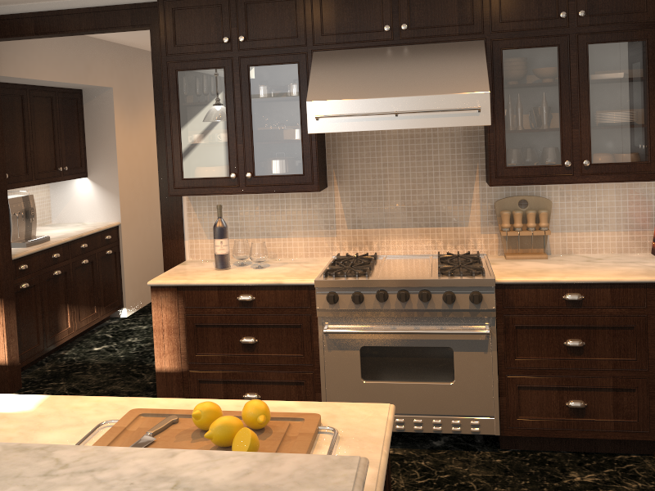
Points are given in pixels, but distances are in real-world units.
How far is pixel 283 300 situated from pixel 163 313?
0.68 meters

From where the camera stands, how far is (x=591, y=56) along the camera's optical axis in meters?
3.75

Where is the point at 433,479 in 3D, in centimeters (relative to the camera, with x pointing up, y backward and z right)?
(-111, -362, 50)

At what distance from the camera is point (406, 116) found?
364 centimetres

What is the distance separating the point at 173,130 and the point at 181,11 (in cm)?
69

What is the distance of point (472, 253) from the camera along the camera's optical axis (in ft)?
14.1

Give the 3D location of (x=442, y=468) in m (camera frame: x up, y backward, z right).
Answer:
(-1.09, -3.72, 0.56)

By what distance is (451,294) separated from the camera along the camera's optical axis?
3.68m

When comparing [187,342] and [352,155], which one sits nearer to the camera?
[187,342]

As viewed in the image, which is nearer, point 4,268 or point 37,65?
point 4,268

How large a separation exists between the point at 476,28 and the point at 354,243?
1.44 meters

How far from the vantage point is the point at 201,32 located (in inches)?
159

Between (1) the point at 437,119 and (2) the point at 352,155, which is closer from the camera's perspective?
(1) the point at 437,119

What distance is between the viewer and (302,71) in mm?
3978

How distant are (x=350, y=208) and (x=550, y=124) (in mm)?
1244

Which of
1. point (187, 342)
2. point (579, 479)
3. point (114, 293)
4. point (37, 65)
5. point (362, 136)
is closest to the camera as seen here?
point (579, 479)

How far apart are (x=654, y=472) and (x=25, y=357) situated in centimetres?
407

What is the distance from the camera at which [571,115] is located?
150 inches

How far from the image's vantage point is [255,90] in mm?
4041

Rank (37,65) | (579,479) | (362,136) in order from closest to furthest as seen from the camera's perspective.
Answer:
1. (579,479)
2. (362,136)
3. (37,65)

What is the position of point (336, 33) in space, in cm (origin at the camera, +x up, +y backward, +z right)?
(118, -392, 5)

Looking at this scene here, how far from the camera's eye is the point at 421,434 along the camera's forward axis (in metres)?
4.11

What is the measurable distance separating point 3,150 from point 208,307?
6.57 feet
